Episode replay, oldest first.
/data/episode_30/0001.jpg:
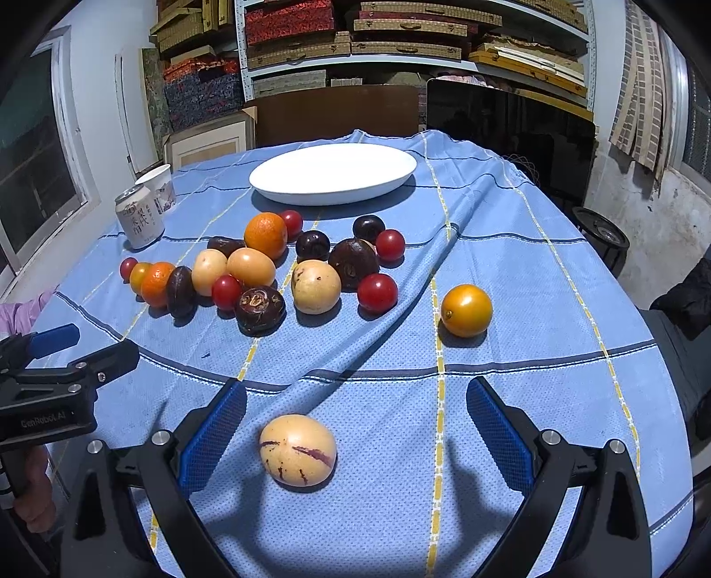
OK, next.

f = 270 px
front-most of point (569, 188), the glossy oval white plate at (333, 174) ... glossy oval white plate at (333, 174)
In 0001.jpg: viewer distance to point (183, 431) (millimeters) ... 68
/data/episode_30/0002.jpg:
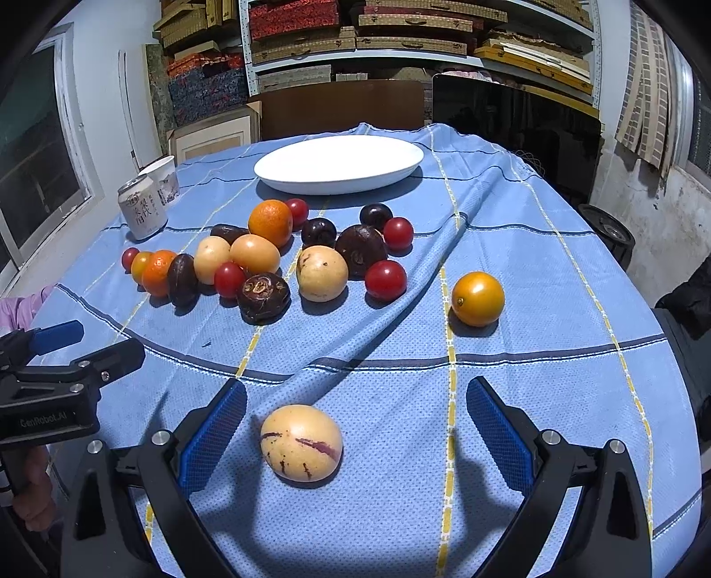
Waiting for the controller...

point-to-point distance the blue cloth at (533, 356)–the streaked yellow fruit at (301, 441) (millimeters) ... 158
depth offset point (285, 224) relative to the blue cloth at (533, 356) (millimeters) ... 77
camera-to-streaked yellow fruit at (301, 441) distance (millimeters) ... 106
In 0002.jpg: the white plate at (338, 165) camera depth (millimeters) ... 411
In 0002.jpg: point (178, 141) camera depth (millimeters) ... 1141
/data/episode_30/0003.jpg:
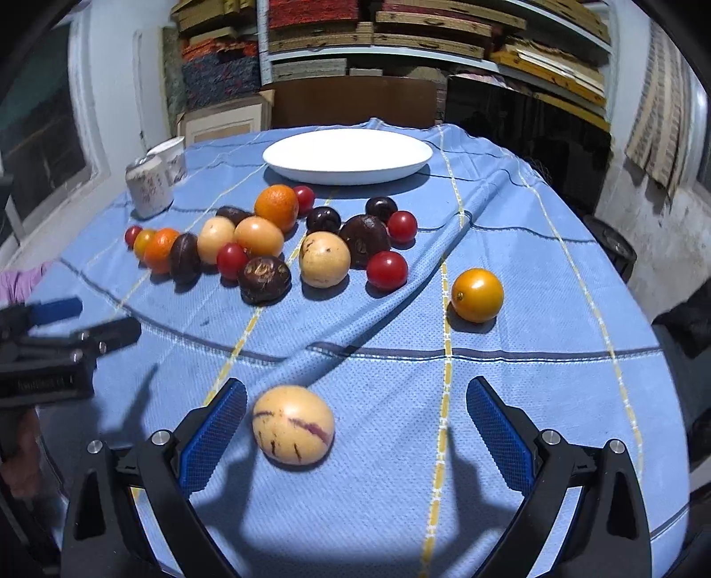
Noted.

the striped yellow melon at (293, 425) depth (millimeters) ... 107
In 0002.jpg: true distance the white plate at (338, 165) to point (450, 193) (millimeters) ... 193
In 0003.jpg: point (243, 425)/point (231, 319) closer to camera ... point (243, 425)
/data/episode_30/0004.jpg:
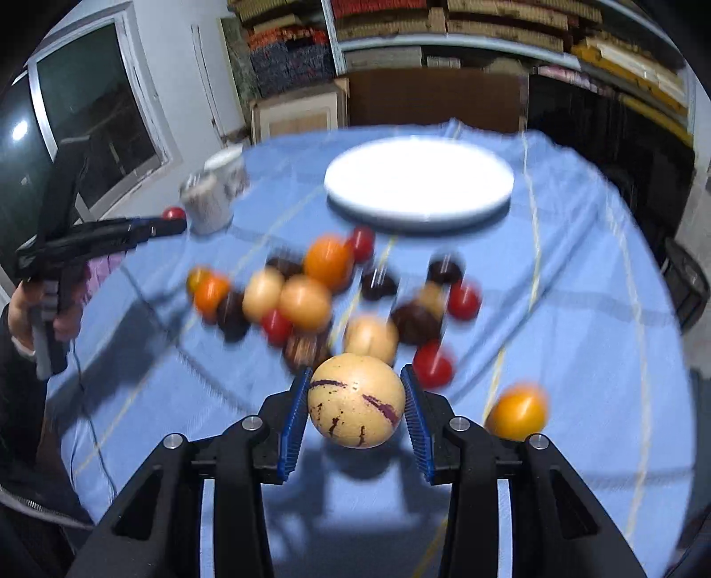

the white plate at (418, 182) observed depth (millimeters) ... 354
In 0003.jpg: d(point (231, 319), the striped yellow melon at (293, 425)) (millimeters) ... 110
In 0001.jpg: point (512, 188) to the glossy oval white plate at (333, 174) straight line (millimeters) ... 301
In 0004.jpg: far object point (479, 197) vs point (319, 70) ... point (319, 70)
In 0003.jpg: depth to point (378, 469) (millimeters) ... 119
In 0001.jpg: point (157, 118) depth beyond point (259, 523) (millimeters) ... 929
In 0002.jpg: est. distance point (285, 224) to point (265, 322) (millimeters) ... 96
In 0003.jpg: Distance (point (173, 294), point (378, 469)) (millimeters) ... 214
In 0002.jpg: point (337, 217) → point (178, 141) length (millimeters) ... 1577
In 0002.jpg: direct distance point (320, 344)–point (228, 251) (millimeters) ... 118
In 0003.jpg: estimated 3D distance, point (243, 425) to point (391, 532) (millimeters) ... 97
